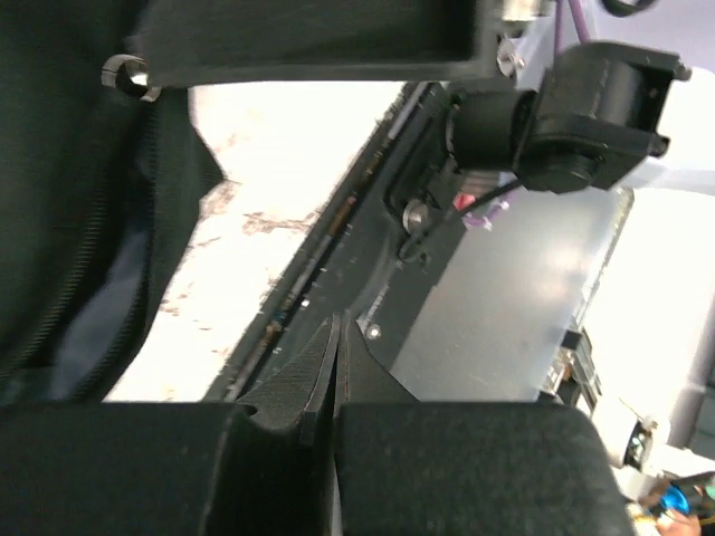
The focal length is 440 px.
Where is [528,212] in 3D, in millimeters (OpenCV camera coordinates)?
(198, -72, 516)

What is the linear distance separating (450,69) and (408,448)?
8.4 centimetres

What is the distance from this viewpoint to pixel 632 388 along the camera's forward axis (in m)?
0.964

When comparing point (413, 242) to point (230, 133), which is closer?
point (230, 133)

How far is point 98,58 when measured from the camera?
0.598 feet

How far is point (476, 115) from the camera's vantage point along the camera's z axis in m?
0.335

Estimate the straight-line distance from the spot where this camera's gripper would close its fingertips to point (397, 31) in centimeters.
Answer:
9.1

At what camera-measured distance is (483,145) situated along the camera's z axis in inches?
13.14

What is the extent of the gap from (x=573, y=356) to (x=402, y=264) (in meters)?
0.492

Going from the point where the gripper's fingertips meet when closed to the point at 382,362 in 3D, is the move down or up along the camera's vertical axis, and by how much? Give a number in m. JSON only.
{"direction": "down", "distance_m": 0.056}

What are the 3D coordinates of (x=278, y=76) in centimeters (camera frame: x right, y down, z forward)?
(-2.0, -4.7, 10.5)

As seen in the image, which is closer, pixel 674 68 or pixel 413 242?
pixel 674 68

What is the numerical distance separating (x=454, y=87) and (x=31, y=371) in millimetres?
340

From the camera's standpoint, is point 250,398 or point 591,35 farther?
point 591,35

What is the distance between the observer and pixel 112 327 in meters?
0.197

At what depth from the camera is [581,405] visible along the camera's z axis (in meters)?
0.835

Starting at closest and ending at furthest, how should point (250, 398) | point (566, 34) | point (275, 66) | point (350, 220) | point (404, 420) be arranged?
point (404, 420) < point (250, 398) < point (275, 66) < point (350, 220) < point (566, 34)

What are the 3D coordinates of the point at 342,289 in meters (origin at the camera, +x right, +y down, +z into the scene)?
(-0.014, 0.012, 0.322)

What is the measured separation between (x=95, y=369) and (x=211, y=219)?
0.092 m

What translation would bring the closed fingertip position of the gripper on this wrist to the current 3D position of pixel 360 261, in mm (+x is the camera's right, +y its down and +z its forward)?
(6, -28, 180)

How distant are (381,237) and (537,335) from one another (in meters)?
0.383

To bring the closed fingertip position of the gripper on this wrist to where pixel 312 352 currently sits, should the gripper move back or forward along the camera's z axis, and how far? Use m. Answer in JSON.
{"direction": "back", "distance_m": 0.039}

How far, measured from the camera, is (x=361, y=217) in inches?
12.66

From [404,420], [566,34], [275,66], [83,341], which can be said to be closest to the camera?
[404,420]

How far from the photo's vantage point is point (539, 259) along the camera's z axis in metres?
0.565

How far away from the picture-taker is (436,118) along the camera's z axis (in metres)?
0.348

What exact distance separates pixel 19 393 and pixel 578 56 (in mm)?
346
